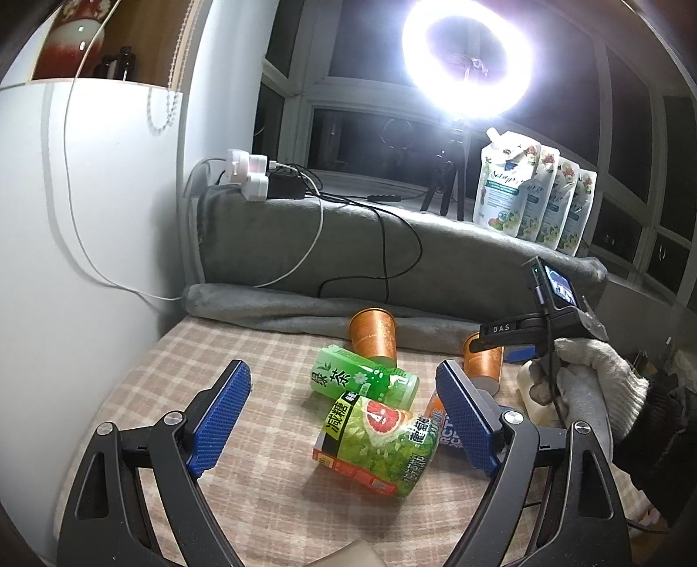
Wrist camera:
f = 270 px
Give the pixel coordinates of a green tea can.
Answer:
(x=364, y=380)
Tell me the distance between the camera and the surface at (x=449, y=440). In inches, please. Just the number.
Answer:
9.6
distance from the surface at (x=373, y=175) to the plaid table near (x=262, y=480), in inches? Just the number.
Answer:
46.8
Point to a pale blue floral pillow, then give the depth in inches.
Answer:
not visible
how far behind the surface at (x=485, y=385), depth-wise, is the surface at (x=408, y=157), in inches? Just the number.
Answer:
30.0
